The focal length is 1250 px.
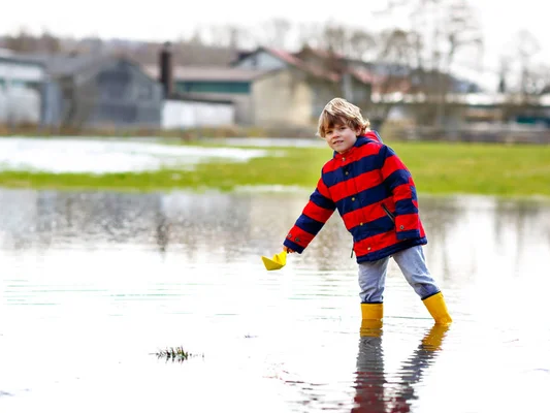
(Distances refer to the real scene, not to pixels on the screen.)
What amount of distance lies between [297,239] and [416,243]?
773 mm

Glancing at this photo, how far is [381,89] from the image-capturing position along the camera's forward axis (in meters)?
79.7

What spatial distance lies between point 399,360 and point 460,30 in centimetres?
7022

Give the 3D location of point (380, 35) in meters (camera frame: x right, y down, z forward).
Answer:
(6.33, -10.26, 75.17)

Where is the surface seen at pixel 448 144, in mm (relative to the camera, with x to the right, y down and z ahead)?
(8502, -3062, 61366)

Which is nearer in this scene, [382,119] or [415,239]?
[415,239]

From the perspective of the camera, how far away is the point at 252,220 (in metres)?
16.8

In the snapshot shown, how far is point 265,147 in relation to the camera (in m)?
51.3

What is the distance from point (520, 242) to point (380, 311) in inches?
276

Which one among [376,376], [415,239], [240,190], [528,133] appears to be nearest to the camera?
[376,376]

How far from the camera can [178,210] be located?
61.0ft

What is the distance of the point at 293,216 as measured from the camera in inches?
704

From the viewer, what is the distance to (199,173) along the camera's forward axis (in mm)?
28630

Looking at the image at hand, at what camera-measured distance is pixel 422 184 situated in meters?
27.8

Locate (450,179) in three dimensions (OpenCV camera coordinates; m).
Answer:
(4.09, -0.64, 29.20)

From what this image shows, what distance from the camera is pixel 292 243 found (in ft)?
25.6

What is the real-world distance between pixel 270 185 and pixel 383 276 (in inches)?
753

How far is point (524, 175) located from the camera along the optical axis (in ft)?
101

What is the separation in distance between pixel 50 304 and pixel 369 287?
220cm

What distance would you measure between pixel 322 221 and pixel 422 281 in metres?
0.72

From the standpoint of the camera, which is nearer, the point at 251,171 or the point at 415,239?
the point at 415,239

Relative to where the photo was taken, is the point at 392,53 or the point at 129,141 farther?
the point at 392,53

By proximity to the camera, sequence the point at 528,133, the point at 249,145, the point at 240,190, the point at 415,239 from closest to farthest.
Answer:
1. the point at 415,239
2. the point at 240,190
3. the point at 249,145
4. the point at 528,133
